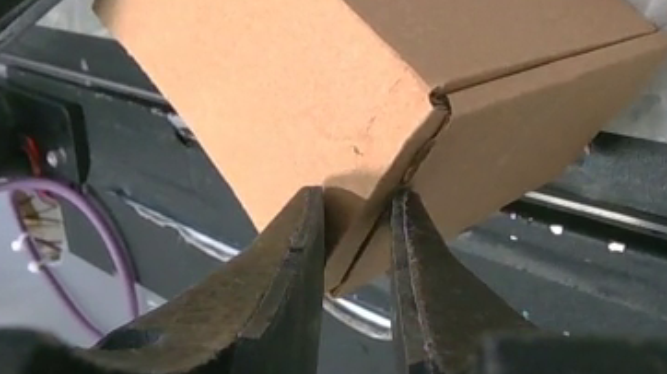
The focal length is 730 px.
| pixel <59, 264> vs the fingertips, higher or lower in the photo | lower |
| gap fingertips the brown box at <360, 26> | 3.8 cm |
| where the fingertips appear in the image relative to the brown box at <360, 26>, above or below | below |
